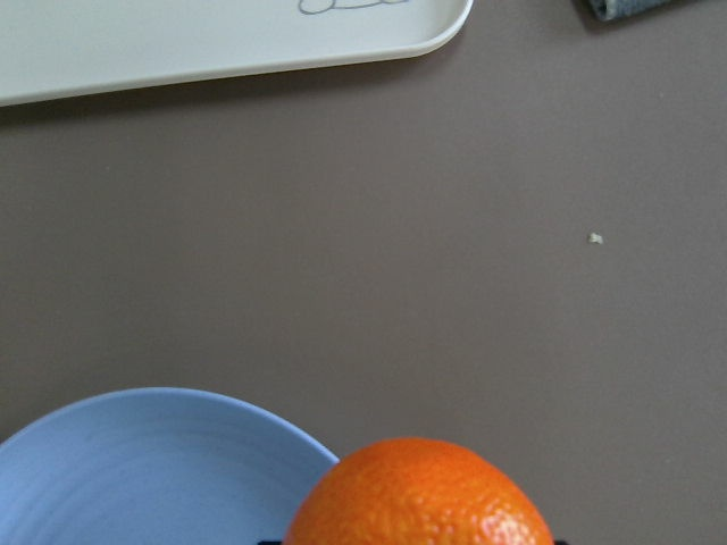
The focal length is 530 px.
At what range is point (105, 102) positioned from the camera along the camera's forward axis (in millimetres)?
281

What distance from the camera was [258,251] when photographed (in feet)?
0.846

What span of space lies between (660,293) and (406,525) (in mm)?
182

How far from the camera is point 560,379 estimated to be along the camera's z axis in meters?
0.234

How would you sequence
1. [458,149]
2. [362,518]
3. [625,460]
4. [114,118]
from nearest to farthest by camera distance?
[362,518] → [625,460] → [458,149] → [114,118]

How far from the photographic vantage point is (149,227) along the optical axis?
0.872 feet

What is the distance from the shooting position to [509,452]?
230 millimetres

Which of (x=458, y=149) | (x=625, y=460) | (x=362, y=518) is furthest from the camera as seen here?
(x=458, y=149)

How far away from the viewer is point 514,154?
25.5 cm

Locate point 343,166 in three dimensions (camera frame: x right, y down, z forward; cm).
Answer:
(-1.1, -5.2, 26.2)

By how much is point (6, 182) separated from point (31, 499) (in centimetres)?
16.2

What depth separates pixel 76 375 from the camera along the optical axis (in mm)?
255

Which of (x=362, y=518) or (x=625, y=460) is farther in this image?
(x=625, y=460)

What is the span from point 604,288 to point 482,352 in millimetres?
63

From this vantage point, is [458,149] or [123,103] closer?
[458,149]

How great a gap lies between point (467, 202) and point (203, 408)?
151mm

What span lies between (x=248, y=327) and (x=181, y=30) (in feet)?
0.541

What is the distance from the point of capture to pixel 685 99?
252 mm

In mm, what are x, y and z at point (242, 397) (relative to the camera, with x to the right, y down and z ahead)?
(-57, 60, 246)

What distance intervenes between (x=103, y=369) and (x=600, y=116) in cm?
27.0

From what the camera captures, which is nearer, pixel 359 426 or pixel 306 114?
pixel 359 426

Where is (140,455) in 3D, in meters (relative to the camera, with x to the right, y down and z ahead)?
(-0.099, 0.082, 0.232)

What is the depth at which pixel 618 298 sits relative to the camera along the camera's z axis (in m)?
0.238
